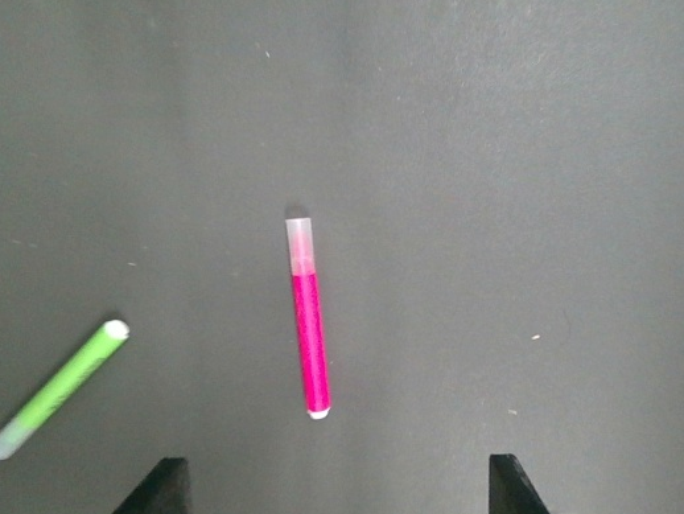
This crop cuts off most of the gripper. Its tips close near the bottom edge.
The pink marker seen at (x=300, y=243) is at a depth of 326 millimeters.
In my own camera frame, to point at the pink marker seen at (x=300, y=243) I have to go up.
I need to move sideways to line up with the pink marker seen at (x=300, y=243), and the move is 37 millimeters to the left.
